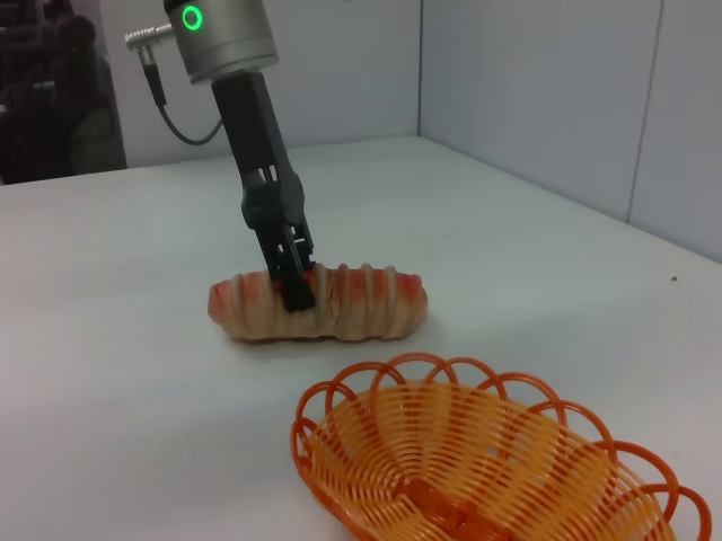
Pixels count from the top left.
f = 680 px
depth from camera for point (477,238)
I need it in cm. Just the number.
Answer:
62.8
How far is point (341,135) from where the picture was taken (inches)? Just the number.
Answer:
37.9
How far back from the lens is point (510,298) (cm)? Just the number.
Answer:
51.6
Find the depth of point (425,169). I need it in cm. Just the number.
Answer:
83.9
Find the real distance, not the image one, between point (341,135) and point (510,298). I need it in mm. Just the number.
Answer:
515
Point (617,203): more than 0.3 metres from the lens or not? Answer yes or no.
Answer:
Yes
